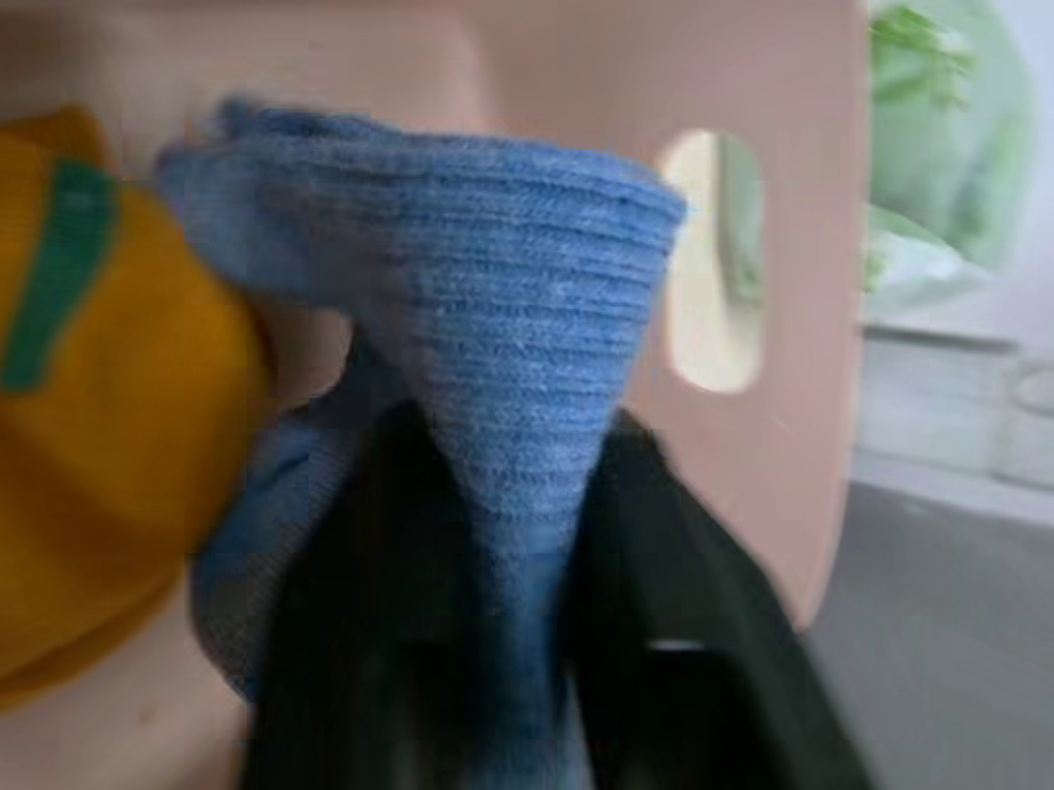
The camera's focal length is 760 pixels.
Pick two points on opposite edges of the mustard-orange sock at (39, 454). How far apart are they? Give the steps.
Real size ≈ 10.0 cm
Edge pixels: (39, 119), (39, 691)
Size in the image = 691 − 119 = 572 px
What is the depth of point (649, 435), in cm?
7.2
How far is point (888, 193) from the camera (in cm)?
32.6
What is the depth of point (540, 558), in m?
0.063
